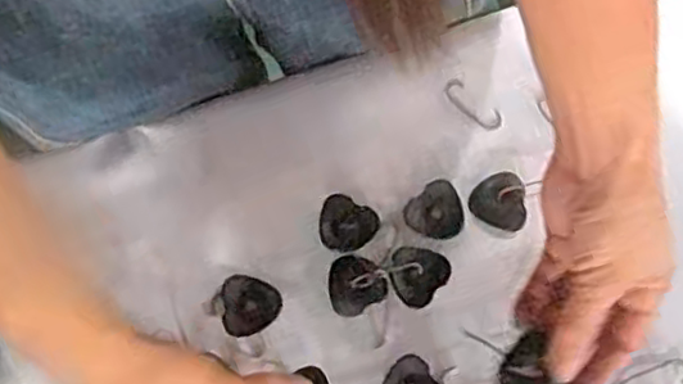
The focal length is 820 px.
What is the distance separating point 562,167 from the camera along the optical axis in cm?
38.6

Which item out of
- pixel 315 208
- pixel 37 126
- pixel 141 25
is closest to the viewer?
pixel 141 25

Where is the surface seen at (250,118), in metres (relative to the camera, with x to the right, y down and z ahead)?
(-0.056, -0.045, 0.511)

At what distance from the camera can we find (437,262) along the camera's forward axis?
0.49 meters

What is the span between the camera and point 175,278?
19.60 inches

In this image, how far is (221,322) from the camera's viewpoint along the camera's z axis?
0.49 meters

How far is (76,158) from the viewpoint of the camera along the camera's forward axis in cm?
51.5

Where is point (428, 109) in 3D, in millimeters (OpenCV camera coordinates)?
(54, -52, 514)

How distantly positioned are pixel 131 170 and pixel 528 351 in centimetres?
26.5

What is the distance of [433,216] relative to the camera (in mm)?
498

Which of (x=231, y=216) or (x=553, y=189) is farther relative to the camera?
(x=231, y=216)

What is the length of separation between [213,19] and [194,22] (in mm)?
11

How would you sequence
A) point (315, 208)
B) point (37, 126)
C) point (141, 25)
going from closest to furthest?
point (141, 25) → point (37, 126) → point (315, 208)

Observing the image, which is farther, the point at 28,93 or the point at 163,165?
the point at 163,165

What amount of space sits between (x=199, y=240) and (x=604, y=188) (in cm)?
24.8

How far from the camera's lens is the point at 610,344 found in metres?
0.41

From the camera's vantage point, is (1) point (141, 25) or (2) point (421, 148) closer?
(1) point (141, 25)

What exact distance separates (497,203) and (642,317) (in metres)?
0.12

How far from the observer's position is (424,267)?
487mm

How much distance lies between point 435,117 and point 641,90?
18.1cm

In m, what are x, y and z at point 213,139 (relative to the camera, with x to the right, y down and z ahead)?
(-0.079, -0.033, 0.512)

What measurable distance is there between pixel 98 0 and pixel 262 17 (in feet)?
0.33

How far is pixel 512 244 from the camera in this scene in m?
0.50
